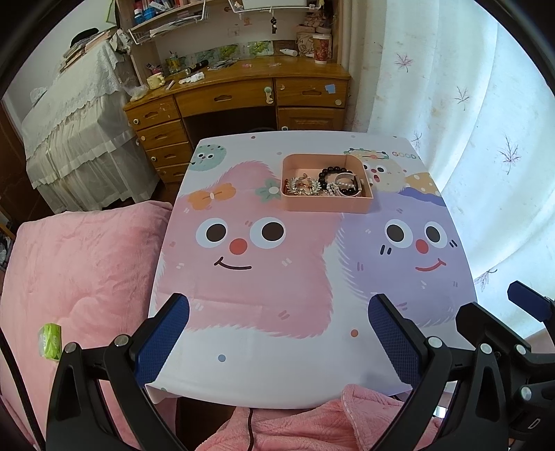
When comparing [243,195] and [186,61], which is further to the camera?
[186,61]

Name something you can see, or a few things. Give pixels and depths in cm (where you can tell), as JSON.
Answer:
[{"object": "small green packet", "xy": [50, 341]}, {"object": "bright cloth", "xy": [264, 305], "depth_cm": 33.8}, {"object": "small worktop", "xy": [243, 375], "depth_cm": 28.0}, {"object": "red cup", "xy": [321, 49]}, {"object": "pink tray", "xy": [326, 204], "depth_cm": 40.2}, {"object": "white curtain", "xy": [468, 139]}]

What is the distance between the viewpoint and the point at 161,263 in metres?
0.390

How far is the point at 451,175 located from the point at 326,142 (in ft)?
1.152

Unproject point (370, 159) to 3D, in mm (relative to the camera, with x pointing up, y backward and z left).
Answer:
(201, -502, -249)

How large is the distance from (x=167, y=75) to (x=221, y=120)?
1.774 ft

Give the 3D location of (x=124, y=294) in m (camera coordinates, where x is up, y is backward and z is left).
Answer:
(-0.176, -0.506, 0.459)

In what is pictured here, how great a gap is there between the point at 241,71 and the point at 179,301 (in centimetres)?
109.9

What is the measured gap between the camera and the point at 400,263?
0.354 m

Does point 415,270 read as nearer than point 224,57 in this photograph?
Yes

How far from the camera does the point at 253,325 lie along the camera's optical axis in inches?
12.68

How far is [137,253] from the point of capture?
57.8 cm

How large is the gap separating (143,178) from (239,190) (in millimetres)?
1167

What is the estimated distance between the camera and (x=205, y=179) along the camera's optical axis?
49.9 cm

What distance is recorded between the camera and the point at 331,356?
0.941 ft

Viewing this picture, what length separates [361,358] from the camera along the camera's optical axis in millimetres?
279

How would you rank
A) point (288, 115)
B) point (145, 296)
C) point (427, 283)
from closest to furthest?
point (427, 283)
point (145, 296)
point (288, 115)

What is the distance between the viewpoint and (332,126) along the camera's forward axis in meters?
0.974
